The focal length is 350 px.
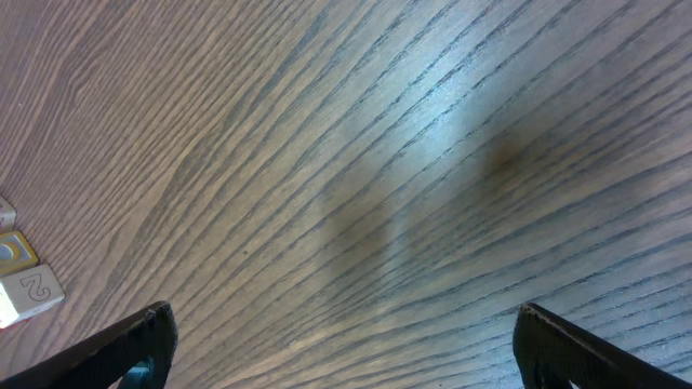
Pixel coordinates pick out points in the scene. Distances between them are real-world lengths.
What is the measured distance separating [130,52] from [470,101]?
184 mm

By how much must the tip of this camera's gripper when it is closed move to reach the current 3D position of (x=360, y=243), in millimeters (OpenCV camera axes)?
(8, -11, 70)

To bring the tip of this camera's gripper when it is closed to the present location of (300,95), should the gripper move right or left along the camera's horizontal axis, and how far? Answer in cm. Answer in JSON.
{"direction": "left", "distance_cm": 2.0}

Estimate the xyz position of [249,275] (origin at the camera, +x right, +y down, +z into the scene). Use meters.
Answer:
(-0.052, 0.045, 0.194)

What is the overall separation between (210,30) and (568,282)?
19.6cm

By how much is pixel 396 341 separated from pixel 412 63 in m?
0.127

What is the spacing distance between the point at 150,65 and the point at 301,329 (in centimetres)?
16.6

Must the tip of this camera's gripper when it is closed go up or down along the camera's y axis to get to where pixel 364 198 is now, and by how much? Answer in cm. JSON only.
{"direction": "up", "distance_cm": 3.2}

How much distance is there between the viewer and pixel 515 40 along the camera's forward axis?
0.414 ft

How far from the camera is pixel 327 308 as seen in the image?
0.179 m

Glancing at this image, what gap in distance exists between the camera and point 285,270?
184 mm

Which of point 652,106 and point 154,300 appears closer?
point 652,106

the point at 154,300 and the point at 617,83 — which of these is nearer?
the point at 617,83

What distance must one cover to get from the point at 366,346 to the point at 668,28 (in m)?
0.171

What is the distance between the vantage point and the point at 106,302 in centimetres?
24.8

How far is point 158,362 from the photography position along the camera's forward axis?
0.284 feet

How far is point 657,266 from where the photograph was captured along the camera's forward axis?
0.124 m

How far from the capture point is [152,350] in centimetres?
8.4

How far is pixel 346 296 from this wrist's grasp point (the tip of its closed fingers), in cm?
8.0

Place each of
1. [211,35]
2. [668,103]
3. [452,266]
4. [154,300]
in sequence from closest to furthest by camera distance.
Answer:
[668,103], [452,266], [211,35], [154,300]

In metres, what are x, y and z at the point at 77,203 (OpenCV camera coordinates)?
(-0.182, 0.007, 0.238)

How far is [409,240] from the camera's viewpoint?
0.511ft

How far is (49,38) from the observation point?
0.217 meters

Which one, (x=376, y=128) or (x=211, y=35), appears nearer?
(x=376, y=128)

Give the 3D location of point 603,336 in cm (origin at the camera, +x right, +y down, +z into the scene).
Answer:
(10.1, 5.6, 13.4)

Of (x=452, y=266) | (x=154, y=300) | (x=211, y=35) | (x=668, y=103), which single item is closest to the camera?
(x=668, y=103)

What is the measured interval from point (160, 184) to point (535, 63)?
0.651 ft
